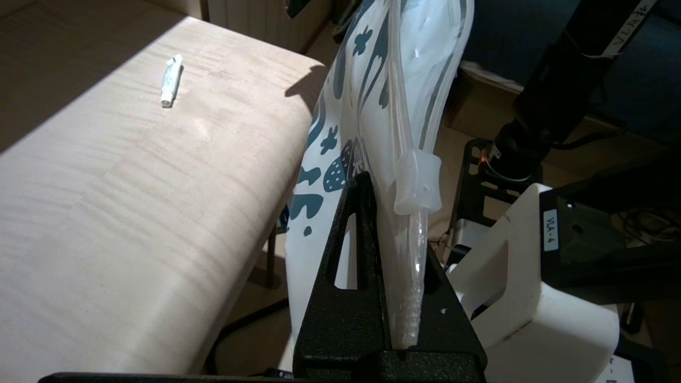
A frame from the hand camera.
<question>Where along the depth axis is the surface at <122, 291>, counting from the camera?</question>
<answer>9.6 in.</answer>
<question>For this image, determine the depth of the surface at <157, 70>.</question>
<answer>15.2 in.</answer>
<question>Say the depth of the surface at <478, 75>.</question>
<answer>48.0 in.</answer>
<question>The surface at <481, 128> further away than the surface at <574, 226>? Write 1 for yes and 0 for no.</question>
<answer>1</answer>
